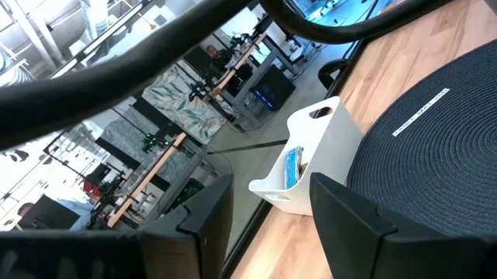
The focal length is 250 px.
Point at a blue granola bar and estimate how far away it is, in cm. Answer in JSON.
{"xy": [293, 167], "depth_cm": 46.3}
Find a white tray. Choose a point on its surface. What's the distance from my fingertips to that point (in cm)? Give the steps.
Where the fingertips would meet: pixel (273, 186), depth ≈ 11.0 cm
White tray: pixel (311, 158), depth ≈ 35.5 cm
Forward = object depth − fingertip depth = 35.5 − 11.0 = 24.5 cm
Right of the fingertips ≈ 7.7 cm
Down from the fingertips ≈ 0.4 cm
Straight-line distance = √(forward² + right² + down²) = √(24.5² + 7.7² + 0.4²) = 25.7 cm
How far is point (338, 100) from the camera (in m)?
0.42
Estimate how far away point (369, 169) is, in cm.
37.5
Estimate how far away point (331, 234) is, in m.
0.08
